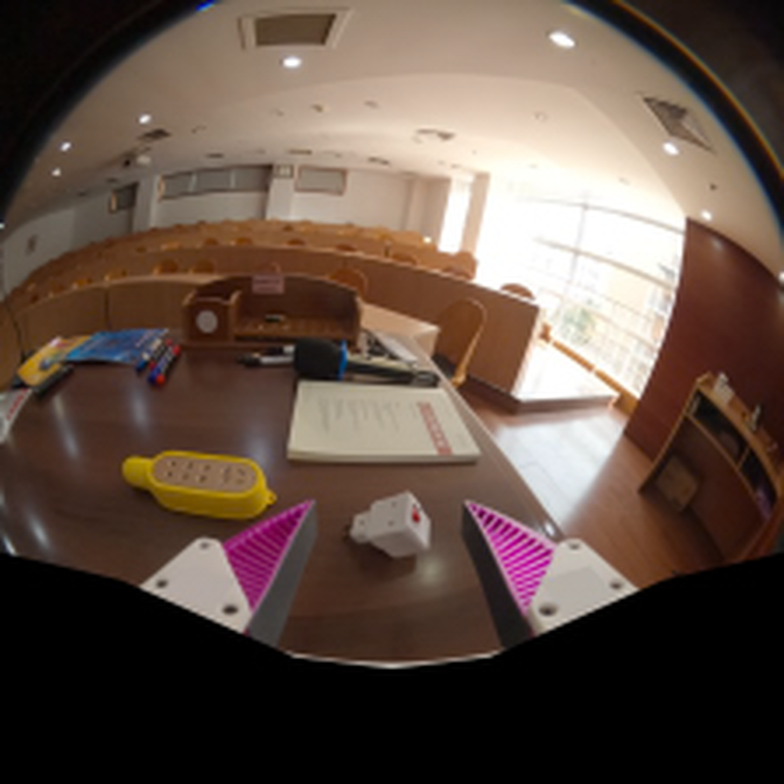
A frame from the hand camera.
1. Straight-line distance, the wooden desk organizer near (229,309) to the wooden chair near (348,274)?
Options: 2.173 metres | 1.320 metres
2.173 metres
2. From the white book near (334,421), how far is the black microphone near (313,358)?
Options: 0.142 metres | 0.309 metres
0.142 metres
